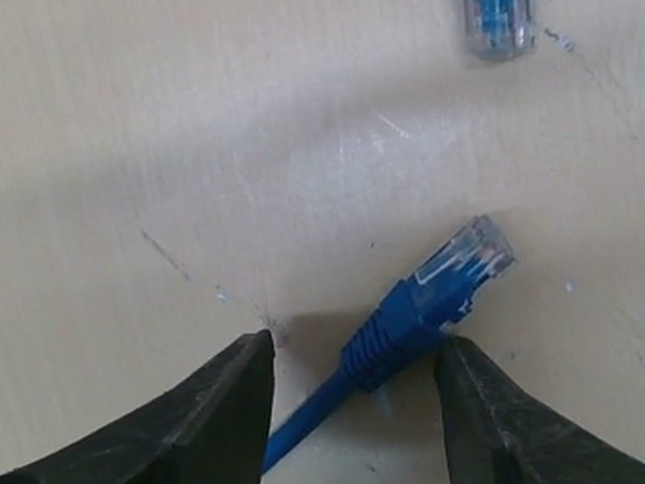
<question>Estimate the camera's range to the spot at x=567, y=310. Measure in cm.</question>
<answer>Roughly 13.8 centimetres.</answer>
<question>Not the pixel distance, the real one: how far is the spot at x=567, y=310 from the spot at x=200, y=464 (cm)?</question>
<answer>Close to 8.2 centimetres.</answer>
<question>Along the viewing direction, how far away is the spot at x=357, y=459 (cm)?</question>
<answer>The camera is 15.7 centimetres from the spot at x=357, y=459.</answer>
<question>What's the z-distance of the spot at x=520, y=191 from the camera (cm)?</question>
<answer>Depth: 13.8 centimetres.</answer>
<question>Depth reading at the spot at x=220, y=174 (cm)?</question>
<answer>15.5 centimetres or so.</answer>
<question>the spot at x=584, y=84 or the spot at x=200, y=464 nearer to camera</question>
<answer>The spot at x=200, y=464, I think.</answer>
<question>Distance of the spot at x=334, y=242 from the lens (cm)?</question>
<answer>Somewhere near 15.0 centimetres.</answer>
